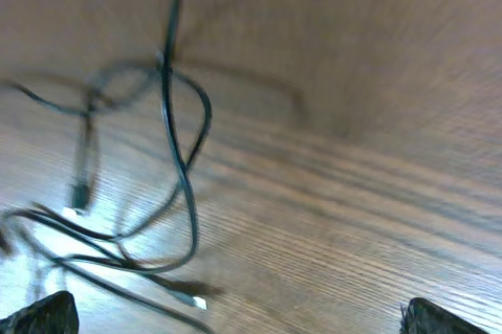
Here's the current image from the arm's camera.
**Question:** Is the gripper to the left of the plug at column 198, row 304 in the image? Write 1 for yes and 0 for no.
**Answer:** 0

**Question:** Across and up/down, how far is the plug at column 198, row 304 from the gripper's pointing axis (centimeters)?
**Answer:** 2.8 left, then 7.8 down

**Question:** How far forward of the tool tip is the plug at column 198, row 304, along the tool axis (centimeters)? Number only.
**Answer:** 8.6

